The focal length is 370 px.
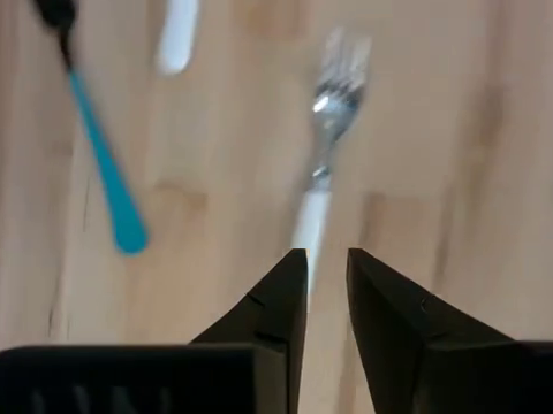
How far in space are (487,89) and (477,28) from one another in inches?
1.27

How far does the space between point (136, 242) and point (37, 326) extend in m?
0.089

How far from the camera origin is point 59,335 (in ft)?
0.801

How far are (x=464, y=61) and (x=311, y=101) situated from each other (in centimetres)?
8.3

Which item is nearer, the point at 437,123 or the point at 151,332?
the point at 437,123

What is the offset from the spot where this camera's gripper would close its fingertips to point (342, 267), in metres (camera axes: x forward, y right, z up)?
(0.100, 0.020, -0.016)

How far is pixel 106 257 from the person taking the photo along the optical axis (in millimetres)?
235

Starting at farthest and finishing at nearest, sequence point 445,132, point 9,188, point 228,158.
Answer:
point 9,188 → point 228,158 → point 445,132

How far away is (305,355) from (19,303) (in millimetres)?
186

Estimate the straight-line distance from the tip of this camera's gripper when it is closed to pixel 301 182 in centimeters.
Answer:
10.6

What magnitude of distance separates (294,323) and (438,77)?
0.173m

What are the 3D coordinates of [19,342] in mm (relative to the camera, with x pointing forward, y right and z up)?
(250, -165, -87)

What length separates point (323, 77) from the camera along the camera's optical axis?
204 mm

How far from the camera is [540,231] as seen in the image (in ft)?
0.618

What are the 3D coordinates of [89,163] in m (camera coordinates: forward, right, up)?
(0.232, -0.113, 0.026)

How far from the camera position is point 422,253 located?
0.200 m

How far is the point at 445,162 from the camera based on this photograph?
0.195 m

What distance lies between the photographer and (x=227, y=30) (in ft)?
0.694

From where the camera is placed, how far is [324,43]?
0.664 feet

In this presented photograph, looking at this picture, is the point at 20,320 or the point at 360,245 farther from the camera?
the point at 20,320

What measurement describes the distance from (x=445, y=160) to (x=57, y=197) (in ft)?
0.755

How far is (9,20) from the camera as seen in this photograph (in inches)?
9.28

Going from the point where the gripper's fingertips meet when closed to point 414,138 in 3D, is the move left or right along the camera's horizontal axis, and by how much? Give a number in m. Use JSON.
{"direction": "right", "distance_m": 0.057}

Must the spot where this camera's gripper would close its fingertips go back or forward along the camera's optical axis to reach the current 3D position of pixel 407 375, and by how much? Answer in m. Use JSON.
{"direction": "back", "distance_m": 0.046}

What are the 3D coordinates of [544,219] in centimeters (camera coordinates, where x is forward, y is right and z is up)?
(18.8, 14.1, -0.6)

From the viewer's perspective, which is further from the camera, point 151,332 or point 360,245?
point 151,332

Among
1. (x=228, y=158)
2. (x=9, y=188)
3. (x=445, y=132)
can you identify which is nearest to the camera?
(x=445, y=132)
